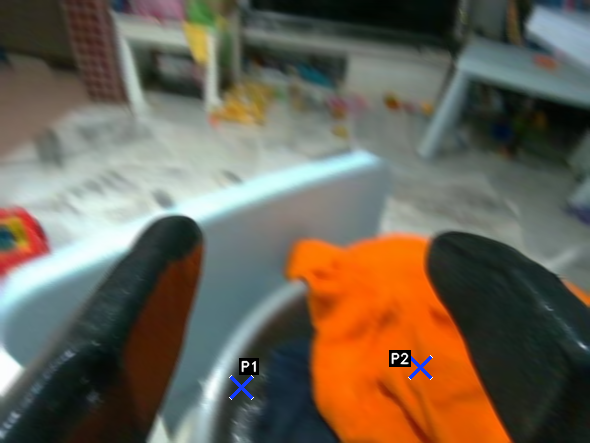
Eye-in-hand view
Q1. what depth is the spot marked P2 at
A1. 0.220 m or so.

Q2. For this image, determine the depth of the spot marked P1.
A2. Around 0.253 m.

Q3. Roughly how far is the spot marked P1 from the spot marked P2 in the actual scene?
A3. Just about 0.119 m.

